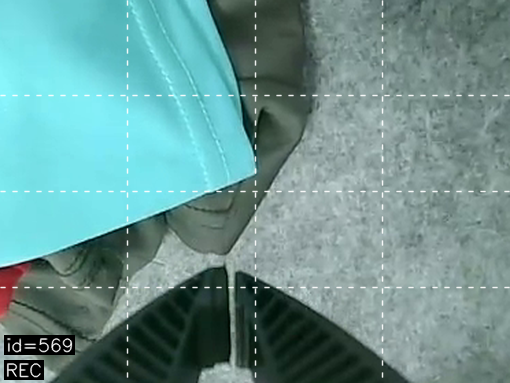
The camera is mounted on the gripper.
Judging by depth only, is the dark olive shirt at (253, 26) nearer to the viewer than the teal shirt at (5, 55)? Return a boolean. False
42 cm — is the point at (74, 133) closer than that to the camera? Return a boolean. True
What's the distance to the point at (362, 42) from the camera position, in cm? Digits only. 22.0
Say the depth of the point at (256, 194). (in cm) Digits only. 22.4
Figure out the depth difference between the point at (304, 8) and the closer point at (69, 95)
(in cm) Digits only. 5.0
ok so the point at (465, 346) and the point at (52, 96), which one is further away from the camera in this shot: point at (465, 346)
